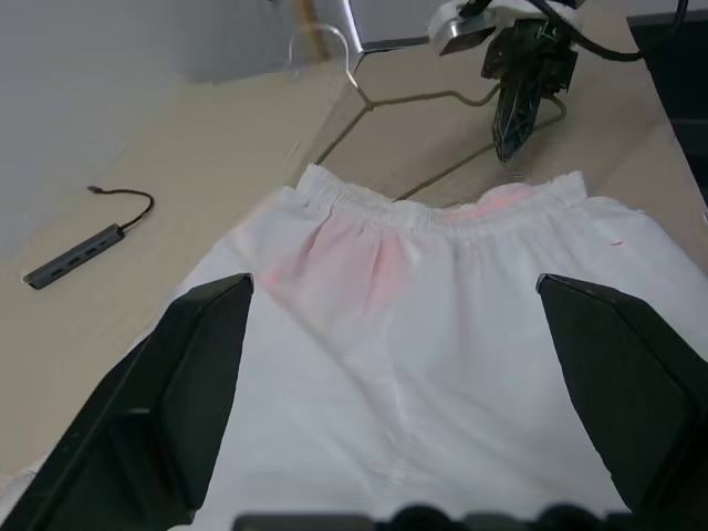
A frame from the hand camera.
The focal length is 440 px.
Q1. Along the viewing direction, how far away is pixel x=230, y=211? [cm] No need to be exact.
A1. 53 cm

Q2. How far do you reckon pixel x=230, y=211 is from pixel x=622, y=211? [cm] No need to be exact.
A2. 41 cm

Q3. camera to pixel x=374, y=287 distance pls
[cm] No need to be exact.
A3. 34 cm

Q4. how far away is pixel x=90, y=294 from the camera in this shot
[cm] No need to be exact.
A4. 50 cm

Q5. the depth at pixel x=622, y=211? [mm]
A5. 296 mm

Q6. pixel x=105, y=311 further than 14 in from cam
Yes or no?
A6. yes

